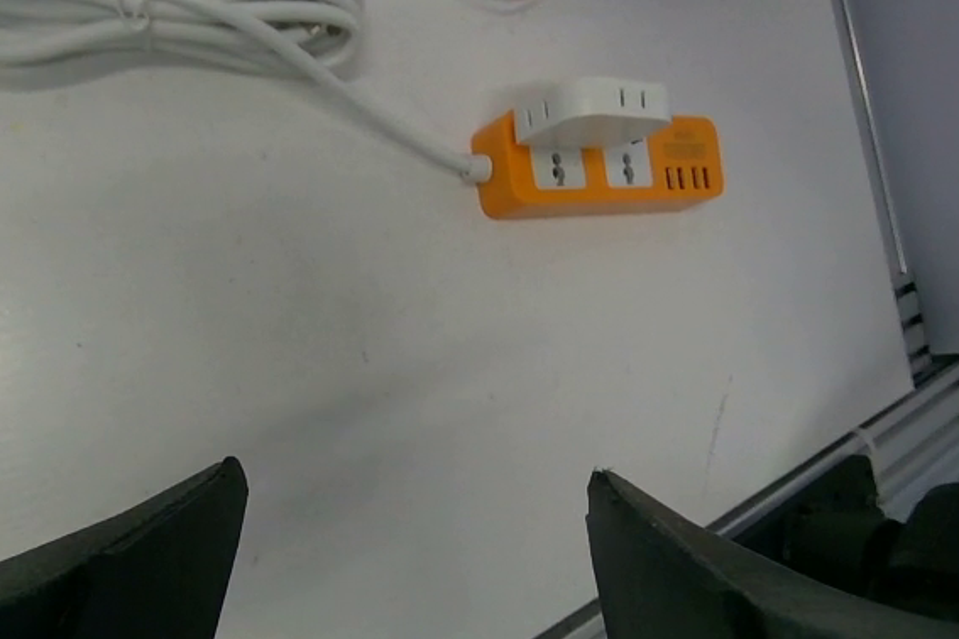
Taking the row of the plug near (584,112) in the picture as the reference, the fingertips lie below it.
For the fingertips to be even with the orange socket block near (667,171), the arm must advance 267 mm.
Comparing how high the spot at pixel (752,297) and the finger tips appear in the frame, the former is higher.
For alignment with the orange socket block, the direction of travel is right.
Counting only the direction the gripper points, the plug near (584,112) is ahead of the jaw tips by 199 mm.
